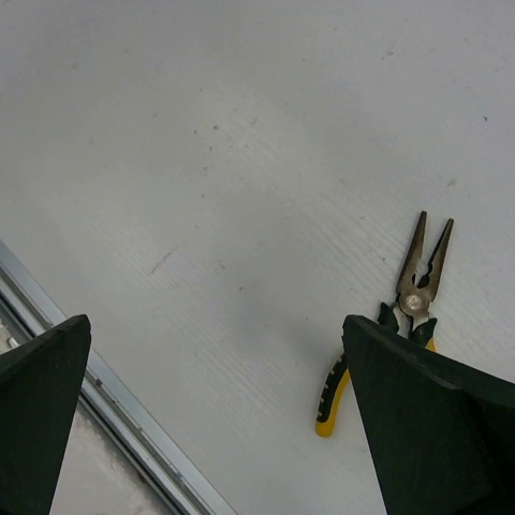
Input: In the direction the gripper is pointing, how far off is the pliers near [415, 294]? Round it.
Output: 0.08 m
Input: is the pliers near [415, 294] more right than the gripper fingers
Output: yep
